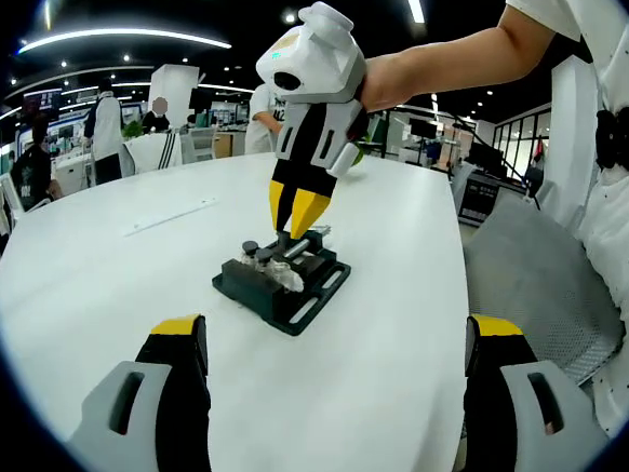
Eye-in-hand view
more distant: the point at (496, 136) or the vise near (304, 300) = point at (496, 136)
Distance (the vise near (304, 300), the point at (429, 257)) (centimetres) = 26.3
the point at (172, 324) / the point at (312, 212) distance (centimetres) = 14.4
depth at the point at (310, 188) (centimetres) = 19.2
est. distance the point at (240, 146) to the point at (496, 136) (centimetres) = 635.1
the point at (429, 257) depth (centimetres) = 39.3
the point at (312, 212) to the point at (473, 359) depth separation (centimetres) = 13.3
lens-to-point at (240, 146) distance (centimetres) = 431.5
